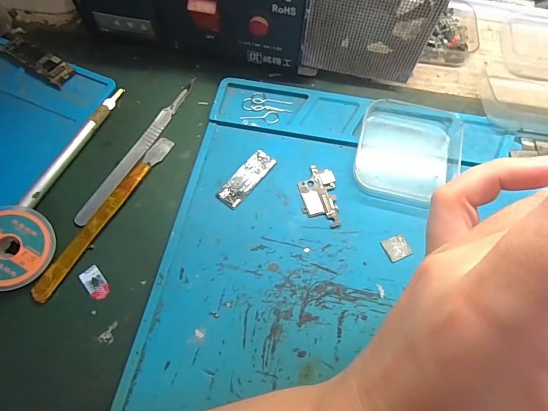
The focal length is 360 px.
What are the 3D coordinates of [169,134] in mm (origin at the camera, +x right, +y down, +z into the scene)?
(-72, -49, 247)

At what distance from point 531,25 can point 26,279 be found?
0.41m

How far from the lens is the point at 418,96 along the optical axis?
0.27 meters

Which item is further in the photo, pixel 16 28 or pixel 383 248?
pixel 16 28

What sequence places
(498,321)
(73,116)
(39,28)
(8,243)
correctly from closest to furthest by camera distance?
(498,321) < (8,243) < (73,116) < (39,28)

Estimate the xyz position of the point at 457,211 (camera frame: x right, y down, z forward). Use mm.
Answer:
(74, 2, 145)

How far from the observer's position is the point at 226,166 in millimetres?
237

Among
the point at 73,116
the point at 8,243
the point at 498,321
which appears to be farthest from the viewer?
the point at 73,116

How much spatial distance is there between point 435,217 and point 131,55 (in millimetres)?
246

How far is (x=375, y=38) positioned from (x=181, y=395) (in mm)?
238

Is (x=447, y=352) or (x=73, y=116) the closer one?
(x=447, y=352)

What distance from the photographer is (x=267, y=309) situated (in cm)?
20.0

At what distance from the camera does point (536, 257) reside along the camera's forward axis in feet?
0.28

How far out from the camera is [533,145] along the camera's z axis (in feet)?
0.81

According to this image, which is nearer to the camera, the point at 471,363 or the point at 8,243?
the point at 471,363

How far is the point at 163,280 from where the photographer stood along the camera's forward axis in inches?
8.01

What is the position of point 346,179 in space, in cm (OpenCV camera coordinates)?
(4.7, -1.7, 23.2)

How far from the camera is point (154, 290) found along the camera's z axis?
20.0 cm

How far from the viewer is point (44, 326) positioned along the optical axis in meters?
0.20

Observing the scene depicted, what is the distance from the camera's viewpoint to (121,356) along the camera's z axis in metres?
0.19

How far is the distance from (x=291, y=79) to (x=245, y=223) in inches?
4.78

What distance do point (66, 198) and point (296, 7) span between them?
0.599 ft

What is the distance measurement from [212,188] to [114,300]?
3.32 inches
